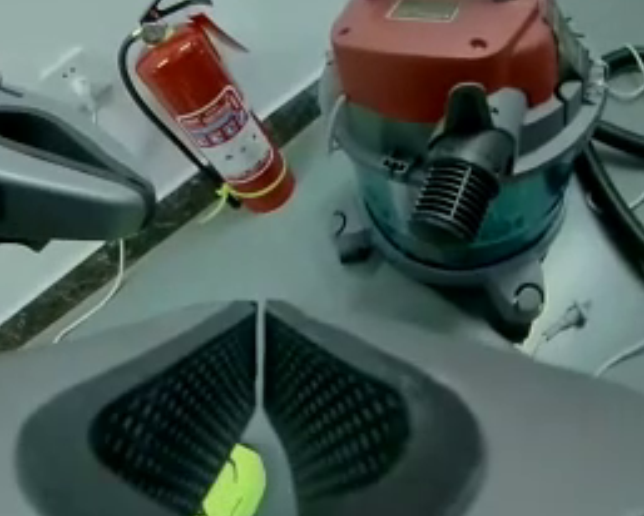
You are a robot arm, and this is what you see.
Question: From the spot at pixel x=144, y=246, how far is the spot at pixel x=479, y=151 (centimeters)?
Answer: about 75.8 cm

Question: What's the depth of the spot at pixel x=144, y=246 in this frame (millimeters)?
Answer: about 815 mm

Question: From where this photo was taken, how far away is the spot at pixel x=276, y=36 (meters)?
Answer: about 0.649 m

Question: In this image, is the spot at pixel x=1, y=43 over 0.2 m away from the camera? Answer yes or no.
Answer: yes

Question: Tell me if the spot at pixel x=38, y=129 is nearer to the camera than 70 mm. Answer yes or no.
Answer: no

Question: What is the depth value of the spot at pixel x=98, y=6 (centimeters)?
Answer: about 42.6 cm

